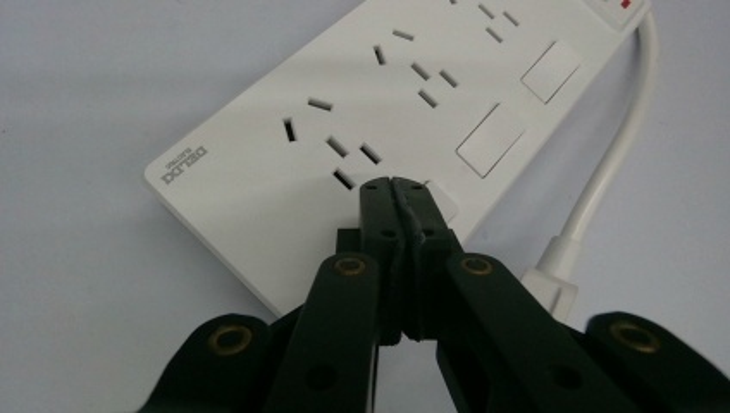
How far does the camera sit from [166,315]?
0.12 metres

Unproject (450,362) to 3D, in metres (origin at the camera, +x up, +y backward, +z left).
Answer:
(-0.031, -0.074, -0.017)

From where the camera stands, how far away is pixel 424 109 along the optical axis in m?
0.13

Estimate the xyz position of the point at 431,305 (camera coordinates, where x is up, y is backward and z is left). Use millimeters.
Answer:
(-21, -79, -14)

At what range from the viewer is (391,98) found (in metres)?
0.13

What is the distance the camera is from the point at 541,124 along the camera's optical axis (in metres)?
0.14

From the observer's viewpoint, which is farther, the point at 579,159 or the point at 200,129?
the point at 579,159

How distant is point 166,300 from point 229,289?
20mm

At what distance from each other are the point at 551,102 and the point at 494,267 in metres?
0.10

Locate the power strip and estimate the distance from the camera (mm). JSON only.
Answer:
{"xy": [362, 110], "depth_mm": 127}

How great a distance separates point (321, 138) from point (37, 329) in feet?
0.34

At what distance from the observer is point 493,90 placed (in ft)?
0.46

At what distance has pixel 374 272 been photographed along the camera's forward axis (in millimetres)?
72

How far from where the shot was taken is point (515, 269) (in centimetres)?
15.2

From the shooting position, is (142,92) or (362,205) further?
(142,92)

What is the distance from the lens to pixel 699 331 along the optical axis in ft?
0.54

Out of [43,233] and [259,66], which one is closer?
[43,233]

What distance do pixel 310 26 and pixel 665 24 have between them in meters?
0.20
